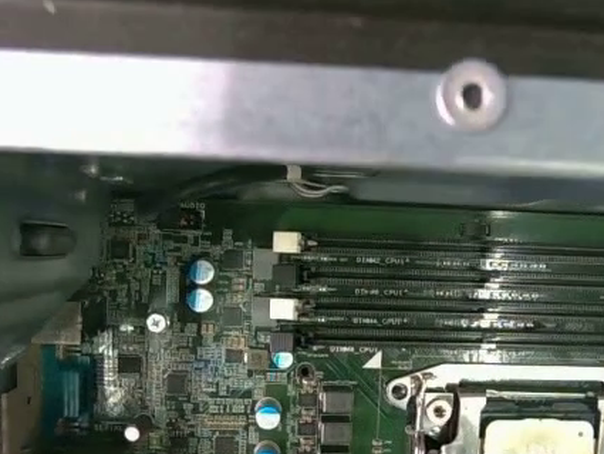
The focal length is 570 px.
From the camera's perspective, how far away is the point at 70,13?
0.037 meters

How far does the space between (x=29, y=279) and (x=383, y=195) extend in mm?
115

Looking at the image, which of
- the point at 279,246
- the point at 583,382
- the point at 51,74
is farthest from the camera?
the point at 583,382

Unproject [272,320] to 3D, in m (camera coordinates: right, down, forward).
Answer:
(-0.010, 0.031, 0.184)

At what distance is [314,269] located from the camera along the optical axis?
186mm

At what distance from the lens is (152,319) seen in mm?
185

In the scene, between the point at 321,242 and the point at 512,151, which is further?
the point at 321,242

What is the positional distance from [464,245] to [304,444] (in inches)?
3.44

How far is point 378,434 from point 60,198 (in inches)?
5.25

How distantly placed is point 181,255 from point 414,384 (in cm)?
9.1

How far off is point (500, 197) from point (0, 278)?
0.147 meters

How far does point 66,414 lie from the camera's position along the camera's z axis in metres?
0.175

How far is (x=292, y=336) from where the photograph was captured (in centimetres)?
17.0

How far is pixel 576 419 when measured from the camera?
0.188 m

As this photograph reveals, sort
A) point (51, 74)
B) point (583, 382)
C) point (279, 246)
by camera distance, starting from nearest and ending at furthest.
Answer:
point (51, 74), point (279, 246), point (583, 382)

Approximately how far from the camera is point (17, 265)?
9.6 cm

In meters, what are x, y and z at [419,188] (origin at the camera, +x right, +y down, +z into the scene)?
(0.037, -0.012, 0.179)

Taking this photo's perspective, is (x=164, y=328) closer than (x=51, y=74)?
No

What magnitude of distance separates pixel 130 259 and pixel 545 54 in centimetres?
16.7

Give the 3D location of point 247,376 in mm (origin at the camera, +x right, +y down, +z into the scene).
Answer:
(-18, 51, 188)

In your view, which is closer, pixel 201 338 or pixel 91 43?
pixel 91 43

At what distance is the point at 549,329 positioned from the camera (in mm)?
193

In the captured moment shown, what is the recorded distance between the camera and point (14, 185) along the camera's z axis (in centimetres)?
8.9
